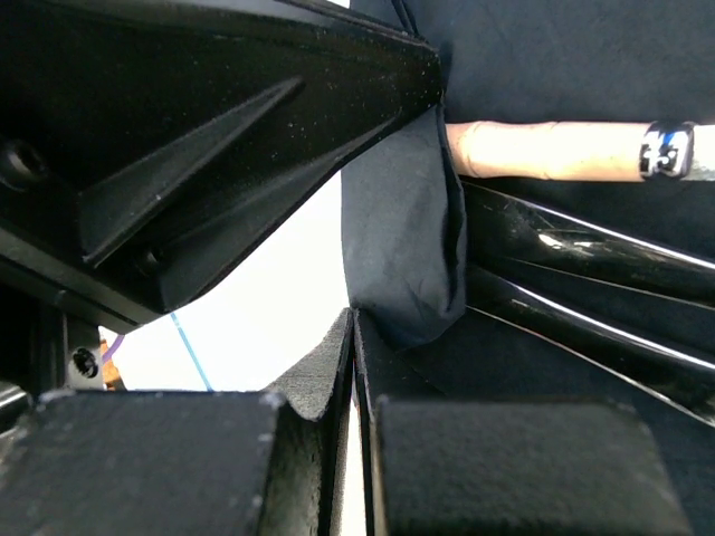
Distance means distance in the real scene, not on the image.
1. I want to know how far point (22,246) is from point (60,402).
4.2 centimetres
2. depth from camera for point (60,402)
3.4 centimetres
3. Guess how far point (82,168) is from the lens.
7.3 centimetres
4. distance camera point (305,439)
4.3 centimetres
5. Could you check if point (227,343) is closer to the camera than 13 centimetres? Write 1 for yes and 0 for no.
0
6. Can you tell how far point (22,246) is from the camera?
6.4 centimetres
